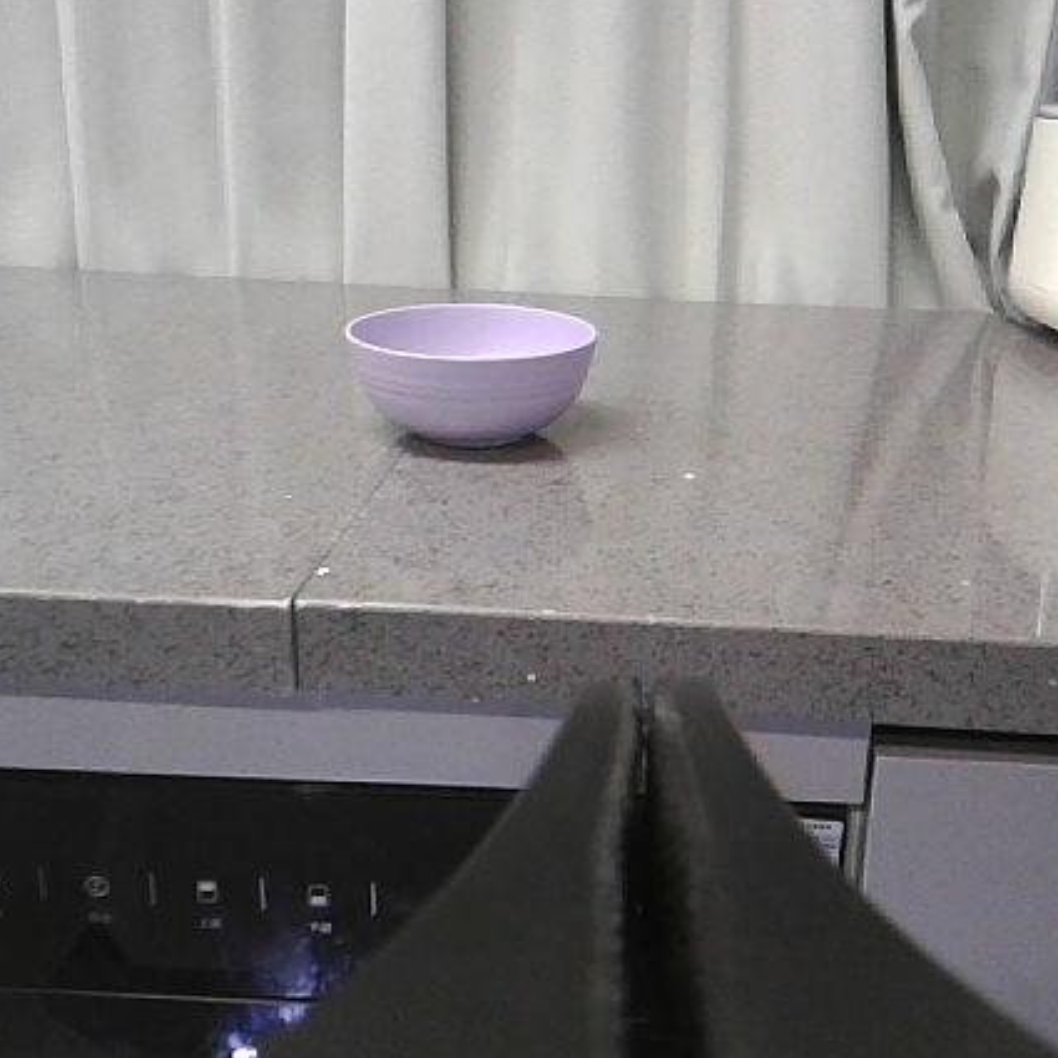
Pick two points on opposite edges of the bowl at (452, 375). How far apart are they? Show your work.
True size ≈ 11.5 cm
Endpoints: (359, 375), (586, 375)
Size in the image = 586 - 359 = 227 px
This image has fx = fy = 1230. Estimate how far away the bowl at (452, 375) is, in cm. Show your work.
Distance = focal length × true size / size in the image = 1230 × 11.5 / 227 = 62.3 cm
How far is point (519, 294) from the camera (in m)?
1.07
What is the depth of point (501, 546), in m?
0.53
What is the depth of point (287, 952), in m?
0.54
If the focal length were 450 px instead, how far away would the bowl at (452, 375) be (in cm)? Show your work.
Distance = focal length × true size / size in the image = 450 × 11.5 / 227 = 22.8 cm
